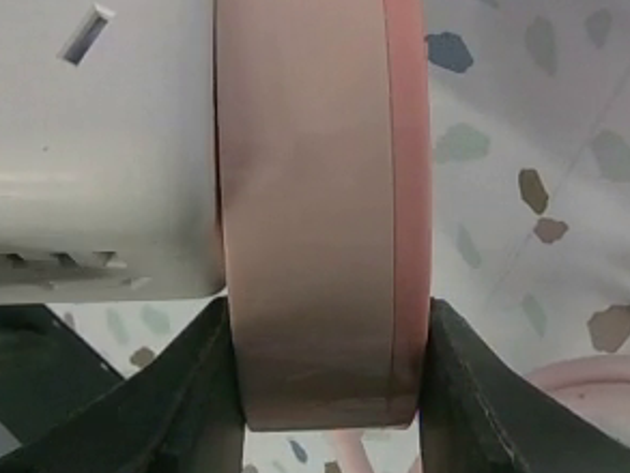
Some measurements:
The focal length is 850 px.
distance camera the spot at pixel (377, 271)
In inches, please. 4.5 inches
What's the range from the camera to the spot at pixel (13, 3) in inches? 3.9 inches
Which one is farther, camera-wise: the spot at pixel (82, 332) or the spot at pixel (562, 226)? the spot at pixel (82, 332)
Say the depth of the spot at pixel (411, 271). In inches, please. 4.5 inches
